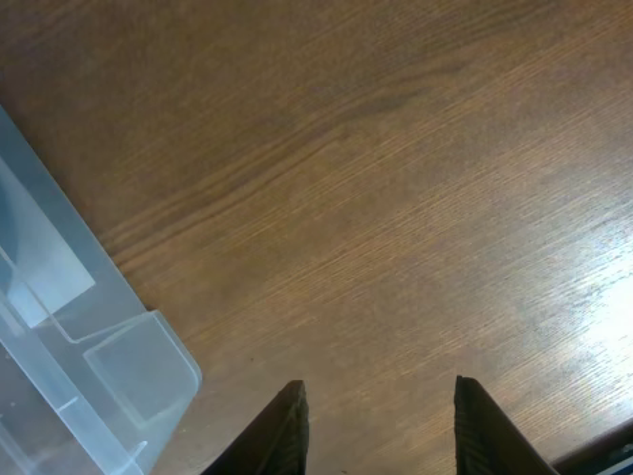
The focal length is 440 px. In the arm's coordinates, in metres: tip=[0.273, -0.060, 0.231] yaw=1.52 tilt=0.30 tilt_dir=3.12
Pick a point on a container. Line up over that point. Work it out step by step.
Container: at (58, 402)
Spot straight below the gripper: (374, 247)
Error right in the picture: about -0.155 m
Error up in the picture: about -0.060 m
Picture right, in the arm's axes = (cos(yaw), sin(yaw)) = (cos(1.52), sin(1.52)) = (0.051, 0.999)
Picture up, in the arm's axes = (-sin(yaw), cos(yaw)) = (-0.999, 0.051)
Move = error right * picture right + error up * picture up = -0.155 * (0.051, 0.999) + (-0.060) * (-0.999, 0.051) = (0.052, -0.158) m
Goal = tip + move = (0.273, -0.060) + (0.052, -0.158) = (0.325, -0.218) m
Length of the move = sqrt(0.052^2 + (-0.158)^2) = 0.166 m
Lined up to begin with (within 0.02 m)? 0.166 >= 0.02, so no
